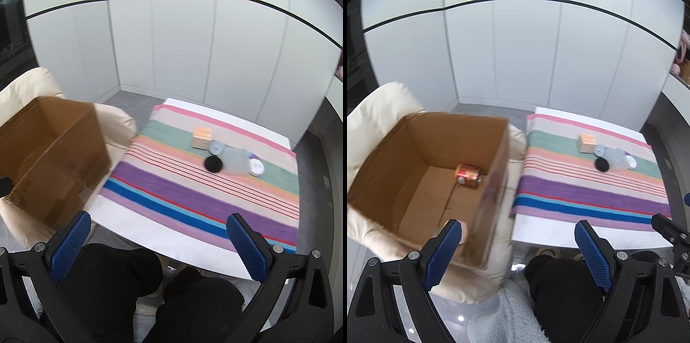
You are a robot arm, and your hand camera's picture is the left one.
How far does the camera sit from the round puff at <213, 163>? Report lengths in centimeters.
42.8 cm
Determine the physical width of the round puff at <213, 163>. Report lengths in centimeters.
5.2 cm
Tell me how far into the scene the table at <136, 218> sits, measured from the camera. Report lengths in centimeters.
35.6 cm
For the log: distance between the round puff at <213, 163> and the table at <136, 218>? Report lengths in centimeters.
25.0 cm
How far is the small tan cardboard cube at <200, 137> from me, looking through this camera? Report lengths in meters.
0.439 m
